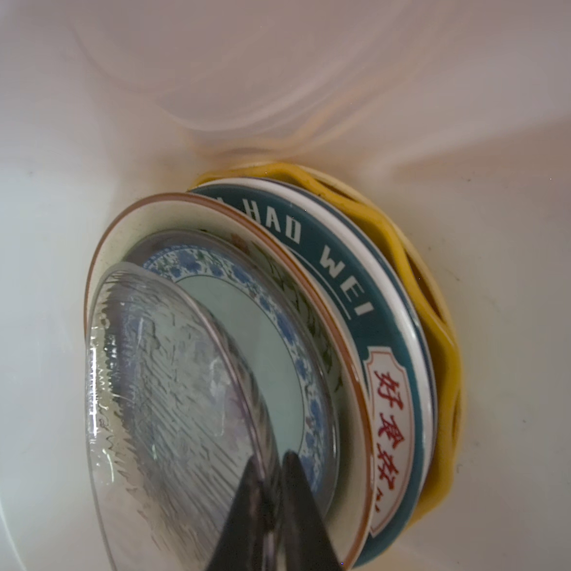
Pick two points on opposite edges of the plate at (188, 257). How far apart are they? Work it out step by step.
Actual size ≈ 11.0 cm
Edges: (168, 230), (338, 449)
Apparent size = √((338 - 168)² + (449 - 230)²) = 277 px
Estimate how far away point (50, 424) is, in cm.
19.7
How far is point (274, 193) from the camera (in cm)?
13.2
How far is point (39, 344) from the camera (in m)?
0.187
